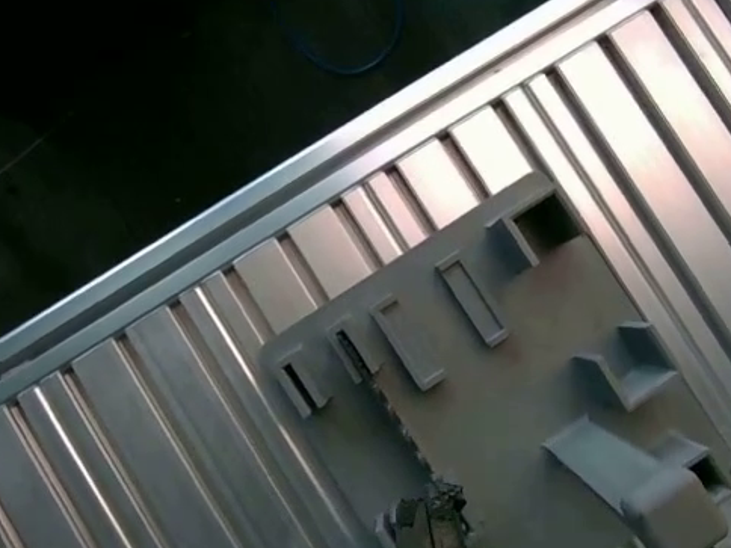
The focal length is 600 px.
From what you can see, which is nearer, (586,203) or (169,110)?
(586,203)

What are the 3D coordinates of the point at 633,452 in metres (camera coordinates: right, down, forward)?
(0.123, 0.082, 0.269)

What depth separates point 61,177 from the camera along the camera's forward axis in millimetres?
1209

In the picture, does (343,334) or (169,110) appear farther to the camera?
(169,110)

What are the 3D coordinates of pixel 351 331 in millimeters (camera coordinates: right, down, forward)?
(-8, 33, 343)

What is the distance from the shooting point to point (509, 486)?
0.355m

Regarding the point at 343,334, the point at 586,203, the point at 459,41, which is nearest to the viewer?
the point at 343,334

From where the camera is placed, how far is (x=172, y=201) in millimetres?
1191

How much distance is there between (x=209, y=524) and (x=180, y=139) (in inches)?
38.35

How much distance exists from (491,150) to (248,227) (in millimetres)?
160

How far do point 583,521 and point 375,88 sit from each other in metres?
0.995

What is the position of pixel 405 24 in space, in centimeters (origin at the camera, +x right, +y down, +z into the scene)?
(8.2, -50.4, 120.7)

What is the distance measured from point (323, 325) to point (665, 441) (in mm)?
215

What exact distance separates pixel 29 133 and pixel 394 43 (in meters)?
0.758

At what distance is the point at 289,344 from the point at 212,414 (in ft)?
0.214

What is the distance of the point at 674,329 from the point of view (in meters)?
0.361

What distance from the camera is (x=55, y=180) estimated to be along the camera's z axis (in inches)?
47.60

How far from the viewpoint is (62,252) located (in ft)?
3.926

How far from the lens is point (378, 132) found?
378 mm

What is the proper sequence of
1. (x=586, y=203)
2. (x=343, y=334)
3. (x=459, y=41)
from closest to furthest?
(x=343, y=334) → (x=586, y=203) → (x=459, y=41)

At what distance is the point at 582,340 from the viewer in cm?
35.7

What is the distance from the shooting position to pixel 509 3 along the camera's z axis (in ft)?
3.917

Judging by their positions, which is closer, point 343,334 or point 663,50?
point 343,334
